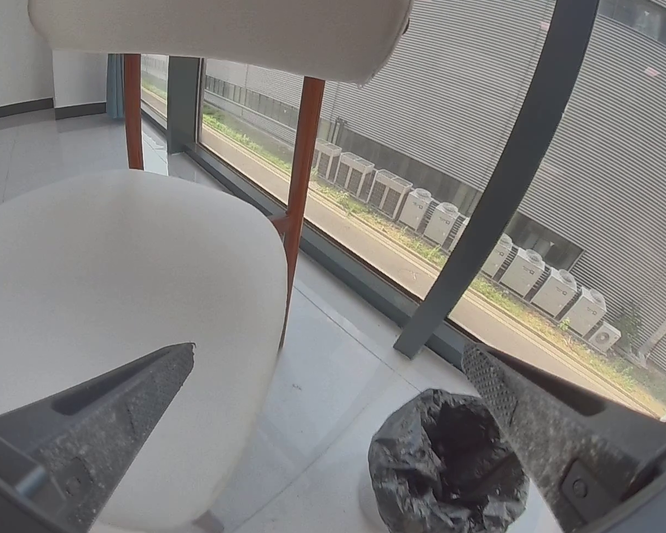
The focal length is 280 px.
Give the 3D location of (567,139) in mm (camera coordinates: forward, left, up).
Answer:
(441, -481, 230)

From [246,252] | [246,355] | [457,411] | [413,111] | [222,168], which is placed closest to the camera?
[246,355]

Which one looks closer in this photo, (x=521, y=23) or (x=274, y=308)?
(x=274, y=308)

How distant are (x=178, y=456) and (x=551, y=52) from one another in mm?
622

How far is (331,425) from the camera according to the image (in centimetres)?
56.9

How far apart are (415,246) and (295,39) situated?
654mm

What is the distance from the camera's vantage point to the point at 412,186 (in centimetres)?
70.5

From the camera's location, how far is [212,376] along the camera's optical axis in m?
0.18

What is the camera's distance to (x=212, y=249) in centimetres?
26.8

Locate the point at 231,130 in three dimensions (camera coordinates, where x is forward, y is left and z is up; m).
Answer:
(1.057, 0.429, 0.563)

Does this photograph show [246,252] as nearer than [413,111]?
Yes

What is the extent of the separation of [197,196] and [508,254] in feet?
2.17

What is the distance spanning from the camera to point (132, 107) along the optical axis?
1.063ft

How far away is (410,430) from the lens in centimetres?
36.5

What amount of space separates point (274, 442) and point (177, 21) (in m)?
0.68

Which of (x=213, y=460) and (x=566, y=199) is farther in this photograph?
(x=566, y=199)

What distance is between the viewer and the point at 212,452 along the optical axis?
0.15m

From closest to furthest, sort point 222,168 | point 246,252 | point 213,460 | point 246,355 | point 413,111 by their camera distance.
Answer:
point 213,460 → point 246,355 → point 246,252 → point 413,111 → point 222,168

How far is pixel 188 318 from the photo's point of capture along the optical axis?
0.679 feet

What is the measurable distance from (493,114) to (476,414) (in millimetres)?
570

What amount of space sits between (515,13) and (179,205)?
0.70 m

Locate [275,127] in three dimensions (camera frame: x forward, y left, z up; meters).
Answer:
(0.901, 0.200, 0.482)

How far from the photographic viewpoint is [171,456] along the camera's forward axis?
13.8cm
